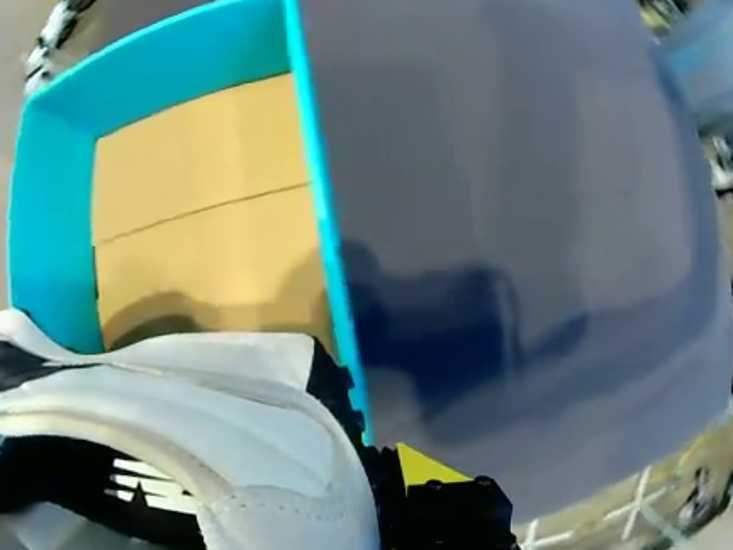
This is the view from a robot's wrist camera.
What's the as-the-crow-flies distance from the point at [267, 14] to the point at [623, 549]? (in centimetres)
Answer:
238.1
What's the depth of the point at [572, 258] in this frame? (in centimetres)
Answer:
36.6
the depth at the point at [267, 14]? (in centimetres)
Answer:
25.2
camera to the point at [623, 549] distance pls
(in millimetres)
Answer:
1108
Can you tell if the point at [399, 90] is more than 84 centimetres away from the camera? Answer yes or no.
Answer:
no
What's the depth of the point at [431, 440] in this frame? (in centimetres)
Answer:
34.9
